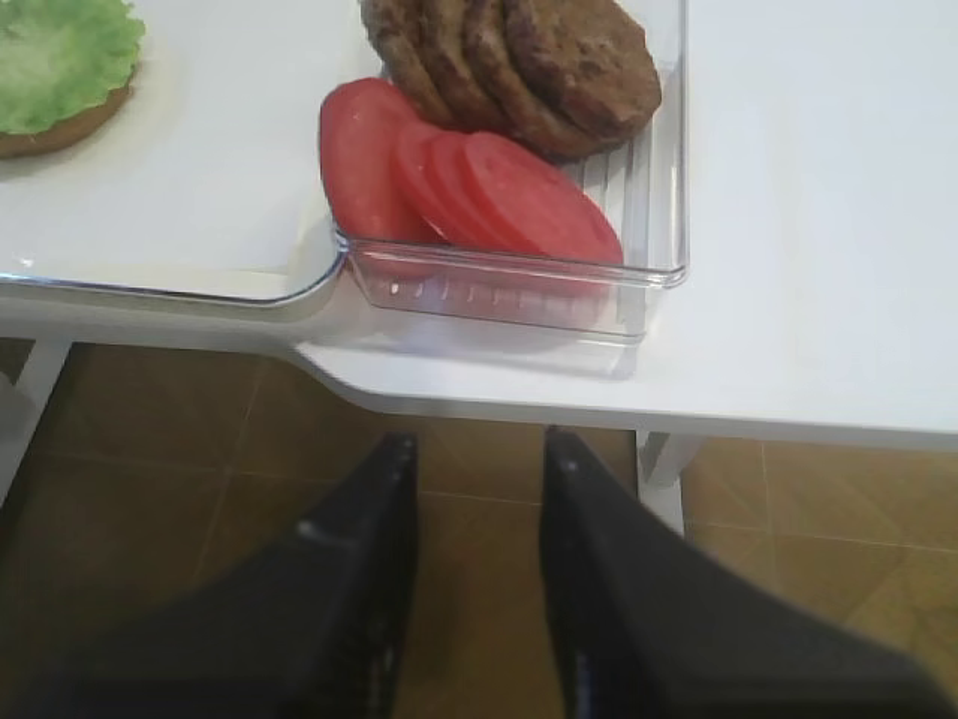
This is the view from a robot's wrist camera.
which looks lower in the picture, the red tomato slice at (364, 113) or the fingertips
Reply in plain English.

The fingertips are lower in the picture.

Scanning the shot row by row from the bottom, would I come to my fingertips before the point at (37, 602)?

No.

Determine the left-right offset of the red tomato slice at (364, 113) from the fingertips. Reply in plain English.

The side-to-side move that centers the gripper on the red tomato slice at (364, 113) is 4.4 cm left.

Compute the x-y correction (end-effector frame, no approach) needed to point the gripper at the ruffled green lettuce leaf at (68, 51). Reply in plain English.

Lining up the fingers on the ruffled green lettuce leaf at (68, 51) means moving them 20.7 cm left and 6.5 cm up.

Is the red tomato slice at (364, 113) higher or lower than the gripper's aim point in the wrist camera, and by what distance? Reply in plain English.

Relative to where the jaws point in the wrist view, the red tomato slice at (364, 113) is 4.4 cm up.

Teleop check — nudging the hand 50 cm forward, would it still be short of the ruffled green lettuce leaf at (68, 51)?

no

